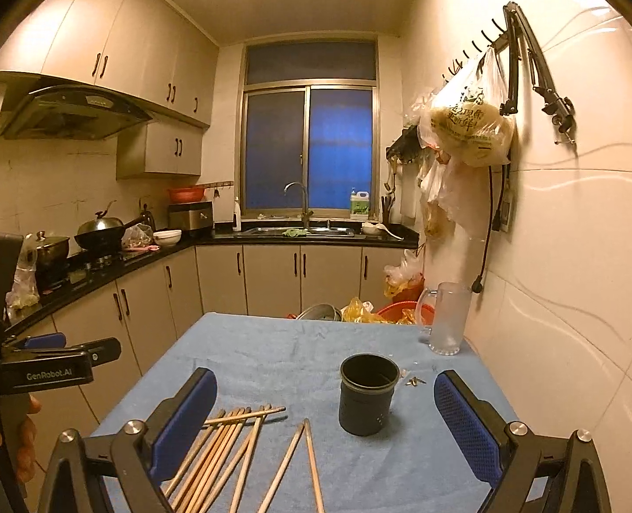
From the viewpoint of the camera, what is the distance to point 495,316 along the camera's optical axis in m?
0.62

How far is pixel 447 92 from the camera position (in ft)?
1.82

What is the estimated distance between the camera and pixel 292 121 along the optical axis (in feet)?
6.73

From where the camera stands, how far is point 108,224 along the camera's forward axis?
41.97 inches

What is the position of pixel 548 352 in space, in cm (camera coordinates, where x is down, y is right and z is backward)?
(17.6, 47.6, -37.3)

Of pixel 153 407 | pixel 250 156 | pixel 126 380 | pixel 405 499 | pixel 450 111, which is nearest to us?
pixel 405 499

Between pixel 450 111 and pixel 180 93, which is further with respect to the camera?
pixel 180 93

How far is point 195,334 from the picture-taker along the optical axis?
59.6 cm

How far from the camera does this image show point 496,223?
619 millimetres

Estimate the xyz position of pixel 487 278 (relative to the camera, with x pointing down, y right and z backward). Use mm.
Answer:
(51, 511, -693)

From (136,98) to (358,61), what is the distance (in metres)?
1.75

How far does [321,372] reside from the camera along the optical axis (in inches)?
18.73

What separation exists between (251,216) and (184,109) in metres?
1.07

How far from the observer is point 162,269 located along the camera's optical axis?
4.341 feet

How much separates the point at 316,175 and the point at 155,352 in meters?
1.72

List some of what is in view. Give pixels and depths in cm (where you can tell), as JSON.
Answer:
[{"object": "chopsticks", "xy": [240, 457], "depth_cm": 27.3}, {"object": "holder", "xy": [369, 393], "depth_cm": 29.8}, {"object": "frosted glass mug", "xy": [446, 318]}]

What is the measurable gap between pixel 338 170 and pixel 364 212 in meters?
0.40

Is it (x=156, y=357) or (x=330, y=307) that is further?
(x=156, y=357)
